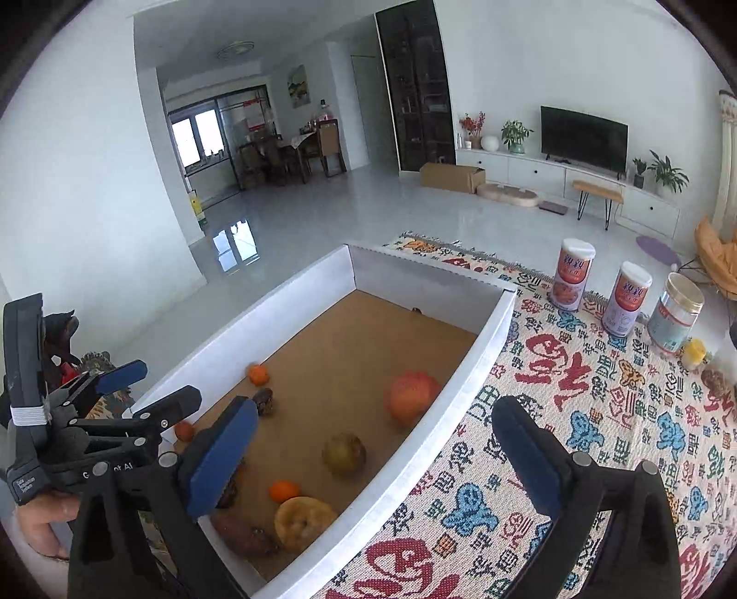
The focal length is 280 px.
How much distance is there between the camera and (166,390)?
308mm

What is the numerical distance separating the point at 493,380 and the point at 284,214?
2.93 metres

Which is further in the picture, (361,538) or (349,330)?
(349,330)

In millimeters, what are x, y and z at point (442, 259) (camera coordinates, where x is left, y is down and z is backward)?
(-156, -129, -612)

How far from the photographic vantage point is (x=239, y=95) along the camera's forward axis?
3711 millimetres

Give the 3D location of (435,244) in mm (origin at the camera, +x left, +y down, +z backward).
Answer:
(-154, -179, -668)

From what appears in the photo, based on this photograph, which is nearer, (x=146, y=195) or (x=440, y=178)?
(x=146, y=195)

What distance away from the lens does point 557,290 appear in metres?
0.43

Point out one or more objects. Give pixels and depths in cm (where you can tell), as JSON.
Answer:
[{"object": "patterned tablecloth", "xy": [599, 415], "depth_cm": 27.5}, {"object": "brown-green fruit", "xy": [344, 454], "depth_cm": 26.9}, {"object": "jar", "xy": [675, 311]}]

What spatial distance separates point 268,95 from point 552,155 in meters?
5.15

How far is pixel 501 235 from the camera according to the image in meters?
1.76

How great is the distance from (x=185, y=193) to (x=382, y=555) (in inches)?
136.32

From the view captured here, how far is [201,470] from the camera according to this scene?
0.07 metres

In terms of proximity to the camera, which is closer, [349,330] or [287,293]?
[287,293]

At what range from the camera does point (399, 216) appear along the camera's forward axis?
2.23m

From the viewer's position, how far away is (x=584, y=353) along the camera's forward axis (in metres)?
0.36

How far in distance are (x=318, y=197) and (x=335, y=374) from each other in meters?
3.11

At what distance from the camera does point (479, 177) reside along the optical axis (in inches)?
94.87
